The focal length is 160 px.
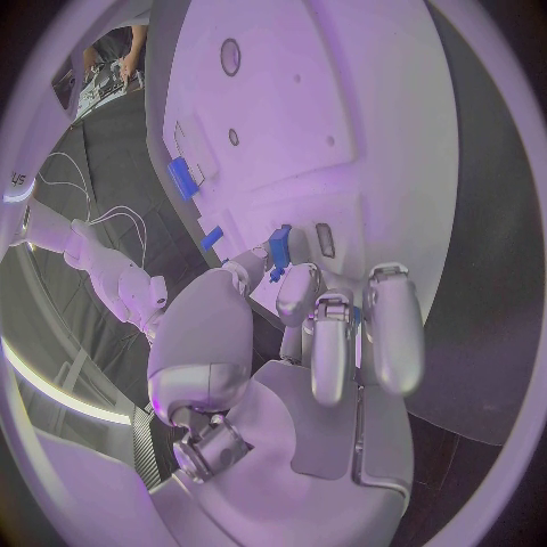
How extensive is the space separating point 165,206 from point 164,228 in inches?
4.68

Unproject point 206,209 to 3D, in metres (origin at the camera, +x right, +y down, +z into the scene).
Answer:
(-0.130, -0.101, 0.263)

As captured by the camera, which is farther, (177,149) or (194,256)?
(194,256)

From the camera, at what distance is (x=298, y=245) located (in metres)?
0.12

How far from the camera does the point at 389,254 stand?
81 millimetres

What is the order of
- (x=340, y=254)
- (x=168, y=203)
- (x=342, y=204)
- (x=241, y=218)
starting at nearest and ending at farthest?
(x=342, y=204) < (x=340, y=254) < (x=241, y=218) < (x=168, y=203)

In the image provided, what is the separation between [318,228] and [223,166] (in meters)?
0.12

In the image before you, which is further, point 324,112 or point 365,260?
point 365,260

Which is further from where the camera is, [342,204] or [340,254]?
[340,254]

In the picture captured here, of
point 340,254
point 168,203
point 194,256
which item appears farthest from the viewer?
point 194,256

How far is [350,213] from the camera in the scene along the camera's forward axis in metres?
0.08

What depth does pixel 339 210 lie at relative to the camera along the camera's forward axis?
84 millimetres

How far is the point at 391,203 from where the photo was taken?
0.212 ft

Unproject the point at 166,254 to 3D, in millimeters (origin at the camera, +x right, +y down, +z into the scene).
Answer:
(-733, -113, 883)

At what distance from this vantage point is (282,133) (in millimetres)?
78

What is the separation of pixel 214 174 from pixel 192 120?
6.3 cm

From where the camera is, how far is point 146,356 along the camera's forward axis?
0.88m

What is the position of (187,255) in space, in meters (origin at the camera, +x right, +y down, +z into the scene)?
(-0.629, -0.114, 0.988)

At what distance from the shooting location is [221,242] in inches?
10.40

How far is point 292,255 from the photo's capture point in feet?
0.39

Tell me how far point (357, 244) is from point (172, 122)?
289 mm

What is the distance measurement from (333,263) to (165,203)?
3.725 feet

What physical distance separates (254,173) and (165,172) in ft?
1.49
